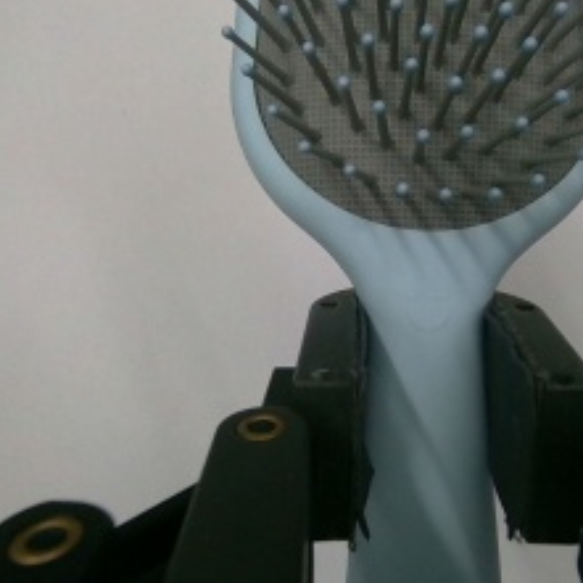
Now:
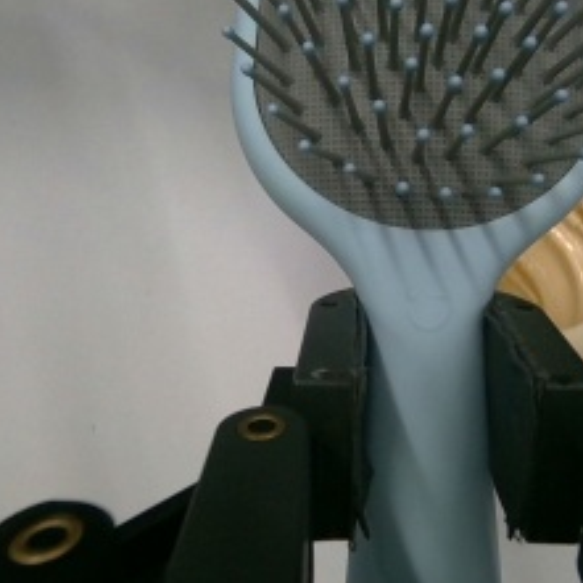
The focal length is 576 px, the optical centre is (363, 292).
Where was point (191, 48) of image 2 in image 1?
out of view
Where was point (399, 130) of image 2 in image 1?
moved
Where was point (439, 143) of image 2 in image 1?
moved
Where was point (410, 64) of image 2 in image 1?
moved
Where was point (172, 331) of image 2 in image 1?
[191, 23]
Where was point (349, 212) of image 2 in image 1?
moved
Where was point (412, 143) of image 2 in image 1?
moved
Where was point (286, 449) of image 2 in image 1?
on the gripper
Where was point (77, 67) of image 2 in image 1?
out of view
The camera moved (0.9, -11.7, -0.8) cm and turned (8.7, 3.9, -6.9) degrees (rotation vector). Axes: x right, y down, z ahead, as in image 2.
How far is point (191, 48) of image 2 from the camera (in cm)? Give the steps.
In image 1: out of view, so can't triangulate
Estimated depth ≈ 37.5 cm
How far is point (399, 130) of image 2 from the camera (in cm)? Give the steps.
In image 1: it moved, so can't triangulate
Estimated depth ≈ 9.7 cm
